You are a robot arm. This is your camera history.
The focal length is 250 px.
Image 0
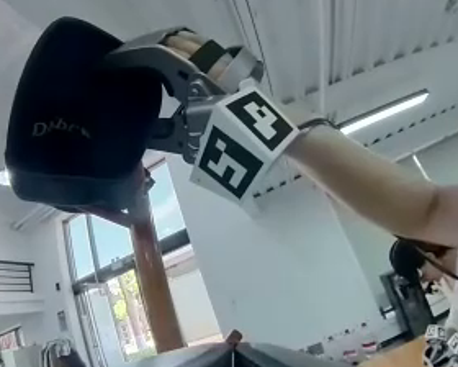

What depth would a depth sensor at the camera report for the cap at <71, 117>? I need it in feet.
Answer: 0.7 ft
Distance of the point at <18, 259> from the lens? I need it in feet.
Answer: 16.7 ft
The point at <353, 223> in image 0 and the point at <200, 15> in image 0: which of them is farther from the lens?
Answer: the point at <353, 223> in image 0
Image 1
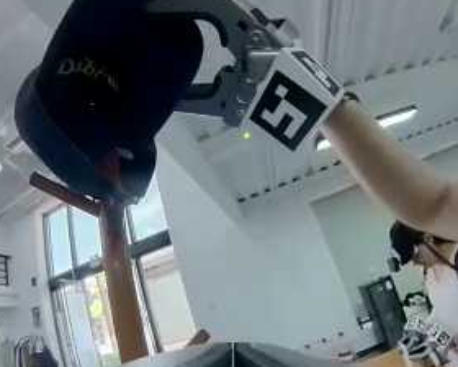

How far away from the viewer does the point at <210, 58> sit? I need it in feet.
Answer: 5.3 ft
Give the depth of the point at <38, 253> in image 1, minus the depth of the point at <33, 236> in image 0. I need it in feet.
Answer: -2.6 ft
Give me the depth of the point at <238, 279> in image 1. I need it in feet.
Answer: 12.6 ft
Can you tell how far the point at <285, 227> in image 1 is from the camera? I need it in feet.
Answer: 13.1 ft
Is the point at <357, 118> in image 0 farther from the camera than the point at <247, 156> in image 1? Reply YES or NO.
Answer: NO
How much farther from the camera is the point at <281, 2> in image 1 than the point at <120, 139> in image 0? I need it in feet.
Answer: 3.6 ft
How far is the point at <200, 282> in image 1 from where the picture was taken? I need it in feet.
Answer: 12.9 ft
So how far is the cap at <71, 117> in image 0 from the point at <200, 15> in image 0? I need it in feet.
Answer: 4.7 ft
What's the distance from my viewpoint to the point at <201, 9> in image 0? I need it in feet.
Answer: 4.2 ft
